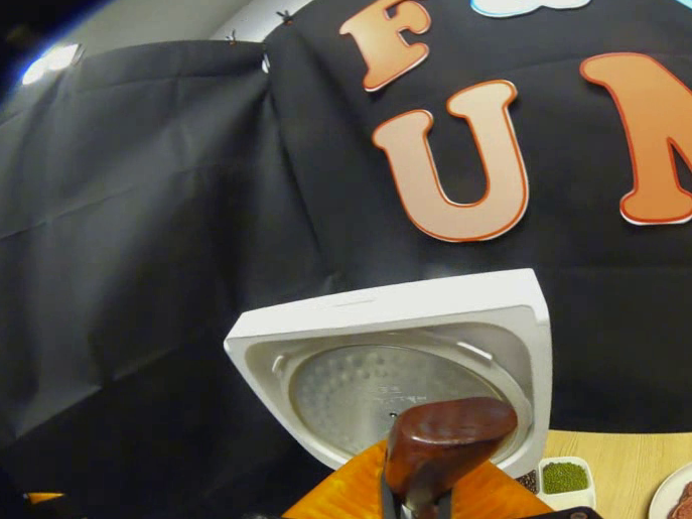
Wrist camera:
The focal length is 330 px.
(1) Please identify which of point <644, 211> and point <392, 66> is nearest the camera.
Solution: point <644, 211>
(2) What is the distance between the camera and point <474, 180>?
Solution: 471 millimeters
(3) closer one? point <638, 440> / point <238, 514>
Solution: point <638, 440>
(4) If I'm looking through this camera, how far away is point <485, 58>?
Solution: 388 millimeters
